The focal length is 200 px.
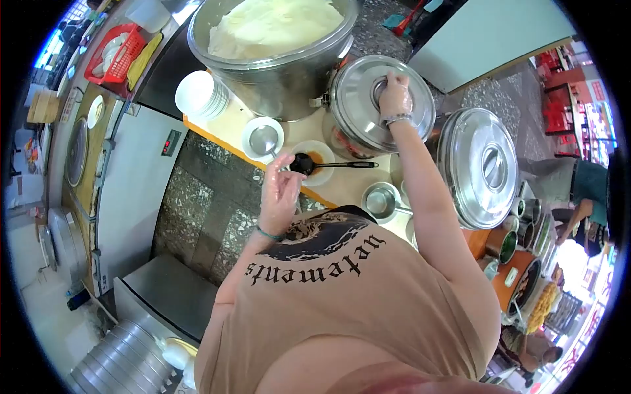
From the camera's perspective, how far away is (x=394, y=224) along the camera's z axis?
798 mm

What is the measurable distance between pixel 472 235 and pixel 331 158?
0.778 metres

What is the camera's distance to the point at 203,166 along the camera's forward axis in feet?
4.526

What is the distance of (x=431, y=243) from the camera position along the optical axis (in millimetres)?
273

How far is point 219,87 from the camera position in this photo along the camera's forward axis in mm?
608

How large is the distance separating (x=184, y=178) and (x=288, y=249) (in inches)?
59.70

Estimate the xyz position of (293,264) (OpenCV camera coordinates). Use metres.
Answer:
(-0.029, 0.084, 0.256)

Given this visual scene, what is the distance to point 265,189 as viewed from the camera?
333 millimetres

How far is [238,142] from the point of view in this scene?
759mm

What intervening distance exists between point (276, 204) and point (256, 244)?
0.272 ft

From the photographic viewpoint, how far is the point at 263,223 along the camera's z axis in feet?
1.108

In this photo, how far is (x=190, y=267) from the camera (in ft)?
4.618

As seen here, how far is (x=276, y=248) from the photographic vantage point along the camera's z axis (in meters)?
0.294

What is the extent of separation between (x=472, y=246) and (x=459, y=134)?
2.264ft

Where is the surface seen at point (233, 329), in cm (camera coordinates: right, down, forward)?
(-9.7, 15.3, 19.0)

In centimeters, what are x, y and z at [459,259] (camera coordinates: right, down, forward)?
(20.2, 8.2, 22.1)
